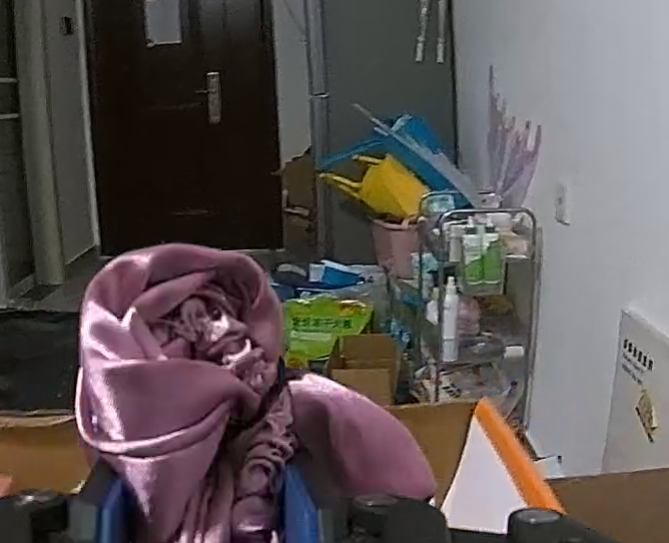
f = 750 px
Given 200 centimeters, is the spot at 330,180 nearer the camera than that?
no
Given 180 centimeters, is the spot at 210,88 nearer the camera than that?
no
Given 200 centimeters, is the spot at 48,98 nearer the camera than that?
no
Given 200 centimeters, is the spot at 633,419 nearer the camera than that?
yes
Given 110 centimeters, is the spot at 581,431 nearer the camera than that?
no
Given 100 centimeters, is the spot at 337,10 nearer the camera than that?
no
